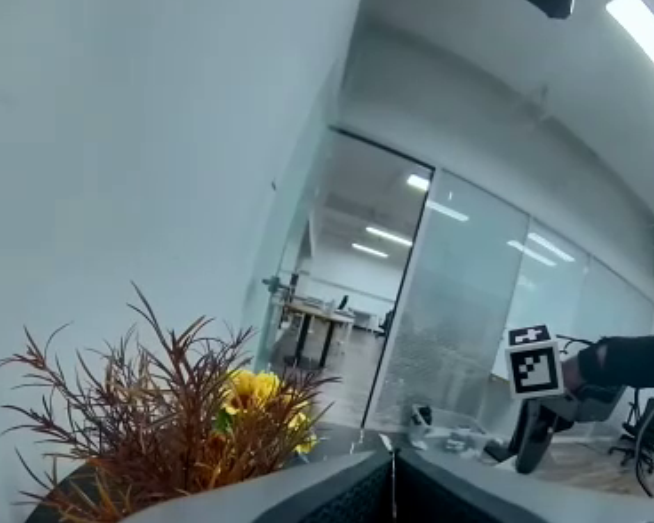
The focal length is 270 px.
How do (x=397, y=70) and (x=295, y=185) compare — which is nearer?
(x=295, y=185)

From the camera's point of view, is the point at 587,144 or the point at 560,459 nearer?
the point at 560,459

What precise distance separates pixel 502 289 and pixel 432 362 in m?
0.968

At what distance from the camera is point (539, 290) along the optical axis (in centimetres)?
215.6

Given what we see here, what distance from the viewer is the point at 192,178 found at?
57.4cm

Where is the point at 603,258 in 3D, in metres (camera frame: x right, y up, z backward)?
(3.283, 0.217, -2.228)

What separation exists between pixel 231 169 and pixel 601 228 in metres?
3.824

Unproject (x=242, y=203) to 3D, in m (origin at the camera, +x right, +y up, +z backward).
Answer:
(-0.281, 0.194, -0.923)

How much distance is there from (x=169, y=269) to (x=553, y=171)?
132.15 inches

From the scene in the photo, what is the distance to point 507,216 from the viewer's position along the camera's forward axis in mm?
2214

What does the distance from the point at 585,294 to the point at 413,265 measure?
2.235 meters

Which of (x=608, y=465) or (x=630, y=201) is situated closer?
(x=608, y=465)

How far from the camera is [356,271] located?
2.443m

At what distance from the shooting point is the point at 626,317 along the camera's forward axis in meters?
2.181

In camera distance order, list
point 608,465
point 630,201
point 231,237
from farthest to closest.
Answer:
point 630,201
point 608,465
point 231,237

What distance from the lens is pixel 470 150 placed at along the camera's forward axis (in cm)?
224.8

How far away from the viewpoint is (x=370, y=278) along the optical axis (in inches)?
95.01

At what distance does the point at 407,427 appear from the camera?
6.469 feet

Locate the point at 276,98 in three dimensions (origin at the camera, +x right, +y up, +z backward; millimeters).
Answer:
(-182, 536, -873)

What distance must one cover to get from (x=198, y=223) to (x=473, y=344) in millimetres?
2290

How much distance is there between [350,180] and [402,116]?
2.444ft

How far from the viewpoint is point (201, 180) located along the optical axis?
61.7 cm

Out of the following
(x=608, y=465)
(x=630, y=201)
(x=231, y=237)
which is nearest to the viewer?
(x=231, y=237)
